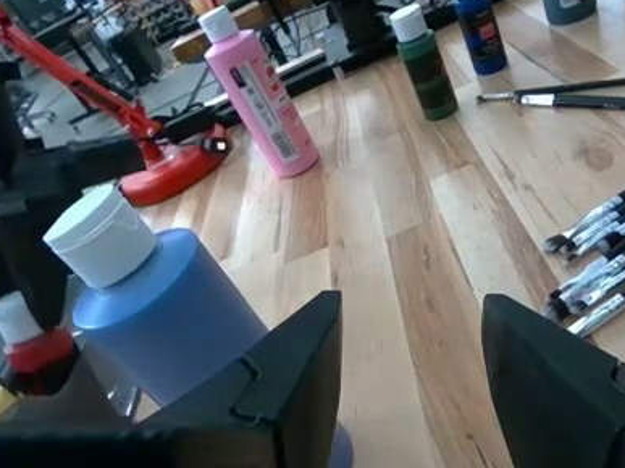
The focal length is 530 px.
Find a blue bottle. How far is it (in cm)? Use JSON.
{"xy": [163, 312], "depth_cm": 16.7}
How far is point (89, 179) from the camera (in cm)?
23.9
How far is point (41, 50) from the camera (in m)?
0.605
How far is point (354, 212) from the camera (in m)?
0.423
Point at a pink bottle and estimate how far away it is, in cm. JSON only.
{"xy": [234, 57], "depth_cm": 44.9}
